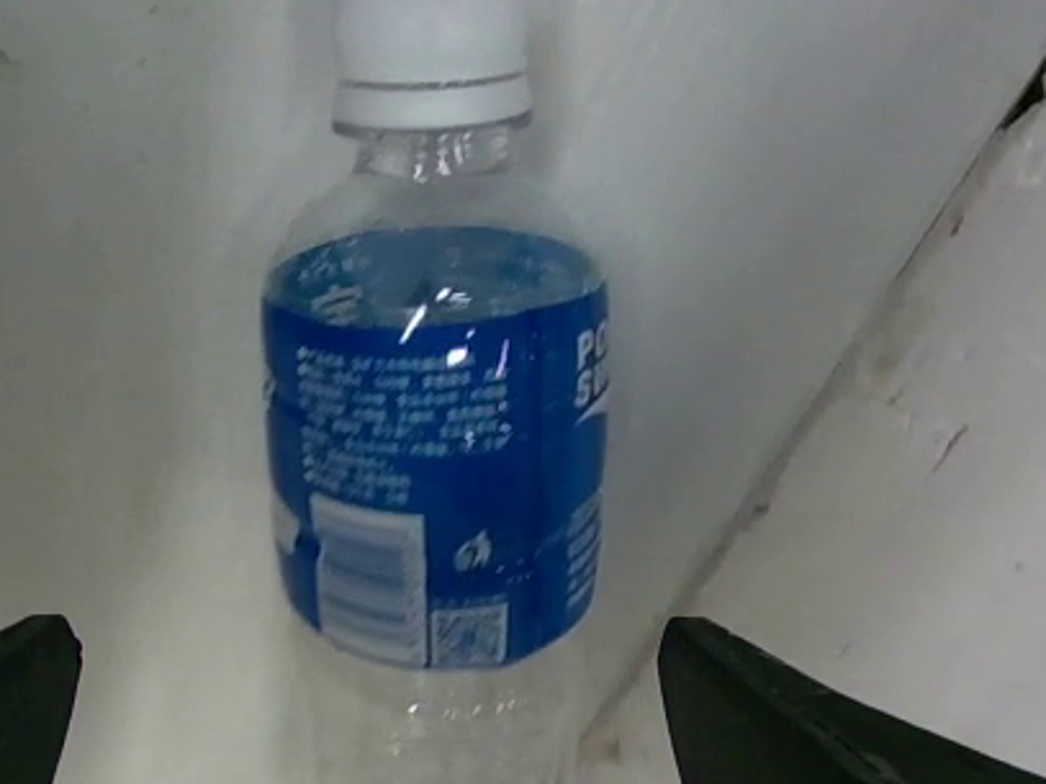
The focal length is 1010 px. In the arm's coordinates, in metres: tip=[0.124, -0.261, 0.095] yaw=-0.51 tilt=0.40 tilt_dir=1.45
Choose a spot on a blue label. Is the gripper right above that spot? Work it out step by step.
Blue label: pixel (433, 443)
Going straight down, the gripper lands at: (412, 542)
Error right in the picture ≈ 0.003 m
Error up in the picture ≈ 0.019 m
Picture right, in the arm's axes = (cos(yaw), sin(yaw)) = (cos(-0.51), sin(-0.51)) = (0.873, -0.488)
Picture up, in the arm's axes = (-sin(yaw), cos(yaw)) = (0.488, 0.873)
Move = error right × picture right + error up × picture up = 0.003 × (0.873, -0.488) + 0.019 × (0.488, 0.873) = (0.012, 0.015) m
Target = tip + move = (0.124, -0.261) + (0.012, 0.015) = (0.136, -0.246) m
Length of the move = √(0.012² + 0.015²) = 0.019 m
Lined up (within 0.02 m)? 0.019 < 0.02, so yes
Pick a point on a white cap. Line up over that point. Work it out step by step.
White cap: pixel (427, 32)
Going straight down, the gripper lands at: (412, 542)
Error right in the picture ≈ -0.001 m
Error up in the picture ≈ 0.078 m
Picture right, in the arm's axes = (cos(yaw), sin(yaw)) = (cos(-0.51), sin(-0.51)) = (0.873, -0.488)
Picture up, in the arm's axes = (-sin(yaw), cos(yaw)) = (0.488, 0.873)
Move = error right × picture right + error up × picture up = -0.001 × (0.873, -0.488) + 0.078 × (0.488, 0.873) = (0.037, 0.069) m
Target = tip + move = (0.124, -0.261) + (0.037, 0.069) = (0.161, -0.192) m
Length of the move = √(0.037² + 0.069²) = 0.078 m
Lined up to begin with (within 0.02 m)? 0.078 ≥ 0.02, so no
